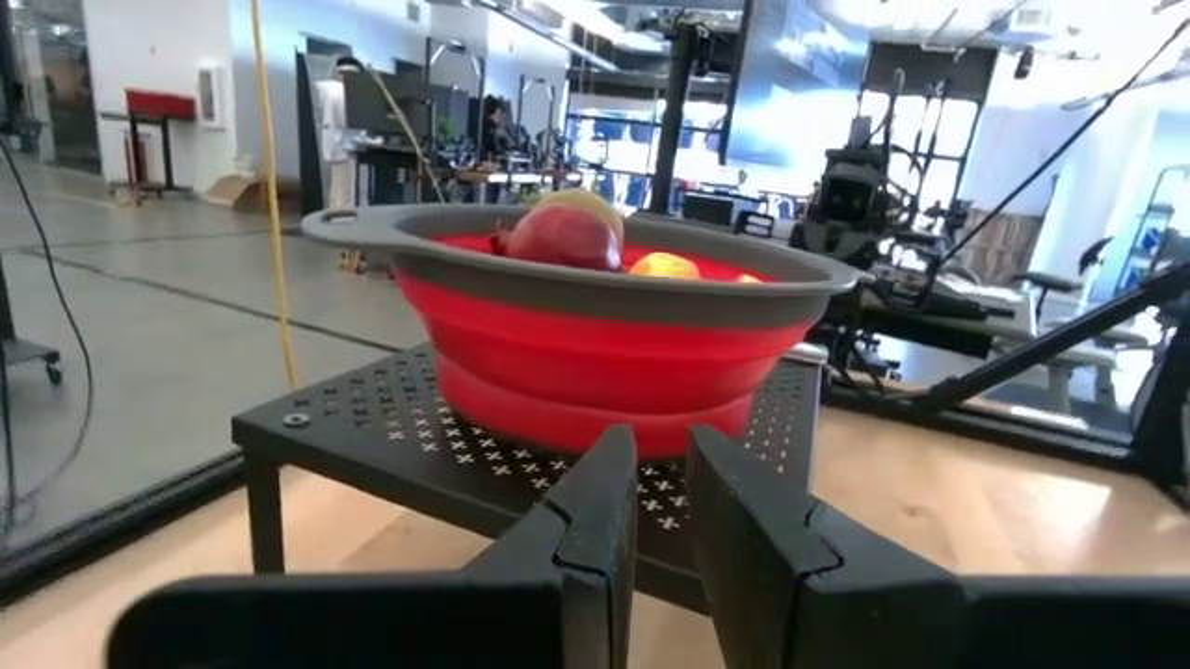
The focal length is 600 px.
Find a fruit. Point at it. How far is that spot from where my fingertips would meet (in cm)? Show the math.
Where the fingertips would meet: at (655, 446), depth ≈ 11.0 cm
Fruit: at (560, 235), depth ≈ 23.6 cm
Ahead = object depth − fingertip depth = 23.6 − 11.0 = 12.6 cm
Right of the fingertips ≈ -2.5 cm
Down from the fingertips ≈ -6.1 cm
Straight-line distance = √(ahead² + right² + down²) = √(12.6² + (-2.5)² + (-6.1)²) = 14.2 cm
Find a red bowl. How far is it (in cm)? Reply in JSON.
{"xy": [581, 350], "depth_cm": 19.0}
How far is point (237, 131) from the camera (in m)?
5.129
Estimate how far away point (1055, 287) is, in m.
3.545
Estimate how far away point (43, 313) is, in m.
2.775
